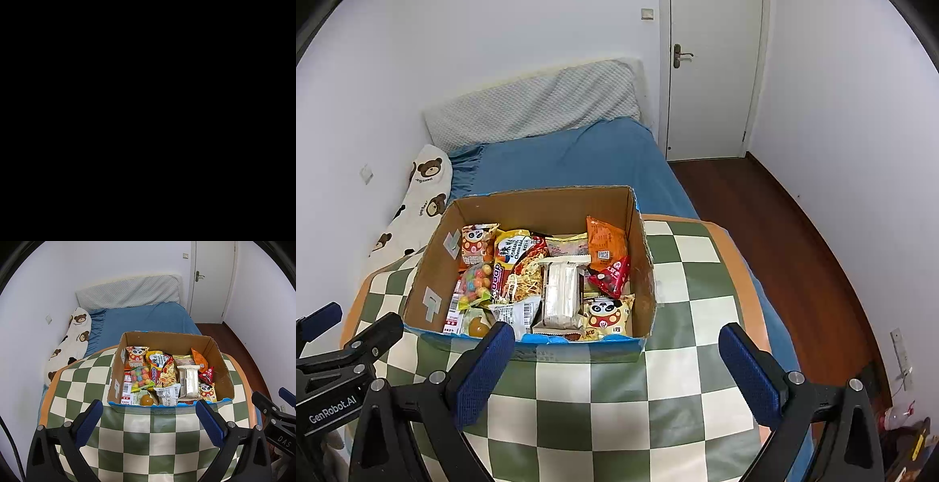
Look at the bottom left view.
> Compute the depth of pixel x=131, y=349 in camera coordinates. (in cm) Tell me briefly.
39.2 cm from the camera.
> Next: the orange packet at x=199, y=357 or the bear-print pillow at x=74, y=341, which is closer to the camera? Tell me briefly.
the orange packet
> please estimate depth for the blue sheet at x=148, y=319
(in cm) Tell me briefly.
Depth: 119.4 cm.
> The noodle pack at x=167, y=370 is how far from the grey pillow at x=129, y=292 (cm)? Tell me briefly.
Around 140.2 cm.
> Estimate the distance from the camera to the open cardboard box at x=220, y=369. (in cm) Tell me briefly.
32.2 cm or so.
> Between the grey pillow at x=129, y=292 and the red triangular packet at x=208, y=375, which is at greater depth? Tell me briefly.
Looks like the grey pillow.
